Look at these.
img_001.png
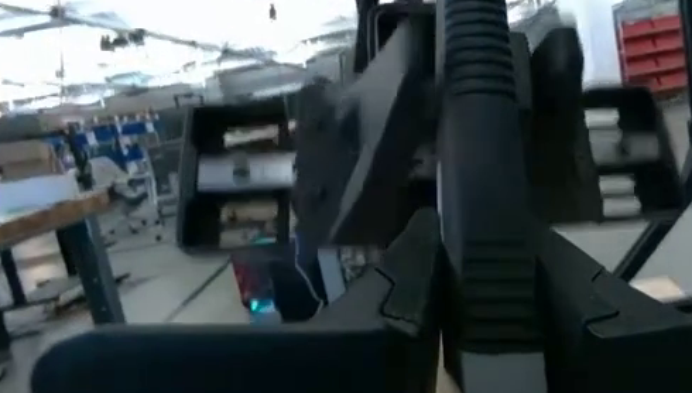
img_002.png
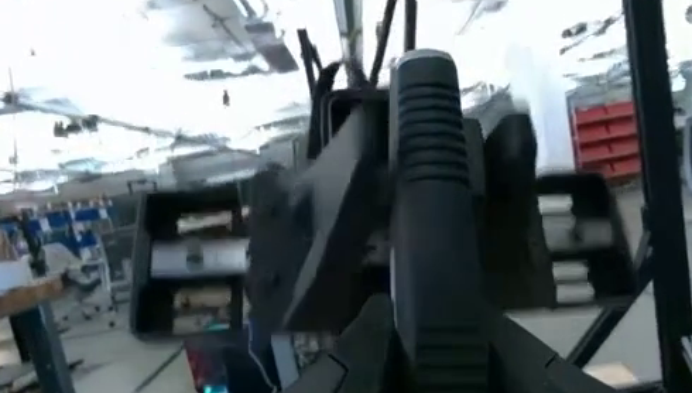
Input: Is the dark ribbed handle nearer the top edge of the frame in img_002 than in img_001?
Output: No.
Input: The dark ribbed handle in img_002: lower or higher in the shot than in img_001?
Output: Lower.
